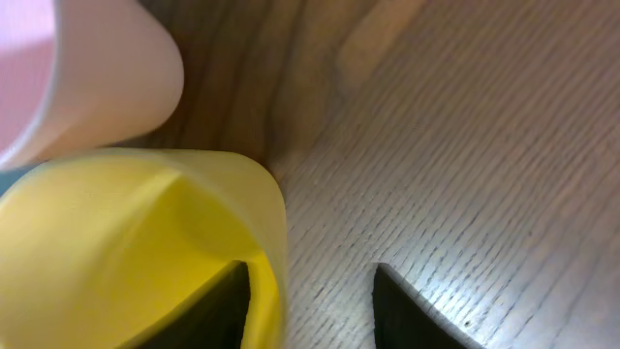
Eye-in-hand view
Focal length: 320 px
[request] Report the depth value at the spot at (532, 269).
[reply] Estimated at 15.1 cm.
[request] Report the depth value at the spot at (211, 58).
[reply] Estimated at 14.6 cm.
[request] Report the depth value at the spot at (584, 209).
[reply] Estimated at 14.5 cm.
[request] Report the depth value at the spot at (522, 48).
[reply] Estimated at 13.7 cm.
[request] Report the depth value at the spot at (120, 120).
[reply] Estimated at 10.4 cm.
